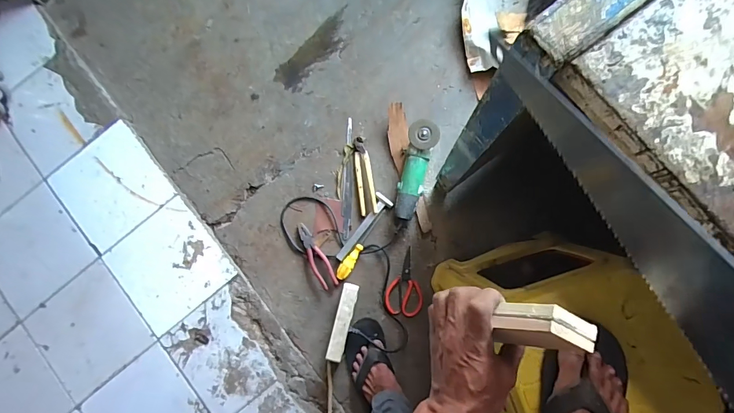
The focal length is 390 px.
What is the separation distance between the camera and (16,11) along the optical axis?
122.6cm

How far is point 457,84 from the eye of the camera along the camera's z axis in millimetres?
1083

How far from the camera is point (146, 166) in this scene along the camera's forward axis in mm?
1133

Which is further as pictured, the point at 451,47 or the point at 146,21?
the point at 146,21

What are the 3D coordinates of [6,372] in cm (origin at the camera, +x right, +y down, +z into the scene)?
(-97.8, 45.0, 104.8)

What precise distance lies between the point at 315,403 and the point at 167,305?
0.49 meters

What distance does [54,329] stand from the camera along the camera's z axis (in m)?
1.09

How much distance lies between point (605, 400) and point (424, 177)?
64.0cm

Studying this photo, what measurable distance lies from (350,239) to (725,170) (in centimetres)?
81.5

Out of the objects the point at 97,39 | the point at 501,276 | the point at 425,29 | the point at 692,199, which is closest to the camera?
the point at 692,199

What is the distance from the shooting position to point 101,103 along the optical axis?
1.18 meters

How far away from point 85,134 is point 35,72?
1.018 ft

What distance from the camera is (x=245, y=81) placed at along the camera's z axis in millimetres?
1124

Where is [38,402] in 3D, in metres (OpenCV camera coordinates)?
(-0.890, 0.531, 1.046)

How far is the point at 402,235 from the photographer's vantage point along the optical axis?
105.3cm

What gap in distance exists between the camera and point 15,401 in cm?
103.7

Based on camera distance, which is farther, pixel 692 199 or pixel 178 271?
pixel 178 271

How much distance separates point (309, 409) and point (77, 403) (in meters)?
0.63

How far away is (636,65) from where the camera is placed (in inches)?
13.81

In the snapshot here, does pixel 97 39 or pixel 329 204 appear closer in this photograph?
pixel 329 204

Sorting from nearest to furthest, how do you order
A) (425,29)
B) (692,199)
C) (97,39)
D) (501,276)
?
(692,199) → (501,276) → (425,29) → (97,39)

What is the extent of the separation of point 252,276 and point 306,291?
161 mm

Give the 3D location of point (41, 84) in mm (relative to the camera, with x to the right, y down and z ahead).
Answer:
(-1031, -388, 1225)
